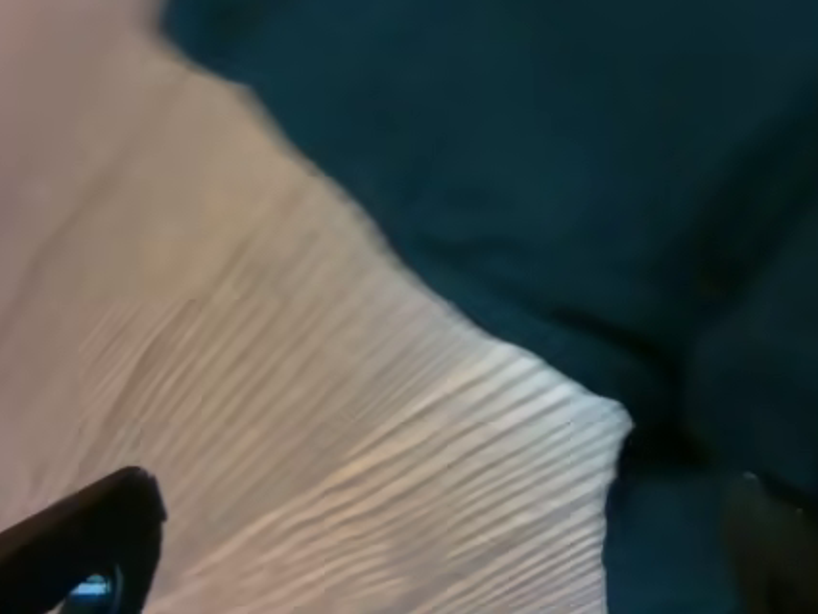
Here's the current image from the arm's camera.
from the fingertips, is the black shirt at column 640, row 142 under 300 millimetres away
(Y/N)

Y

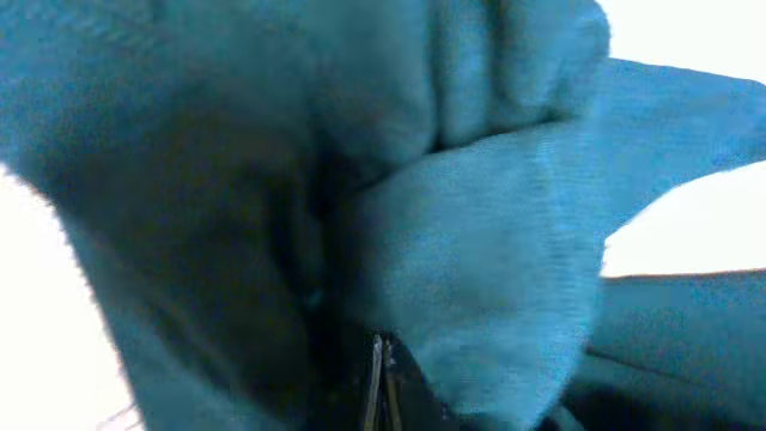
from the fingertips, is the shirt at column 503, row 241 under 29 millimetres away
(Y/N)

N

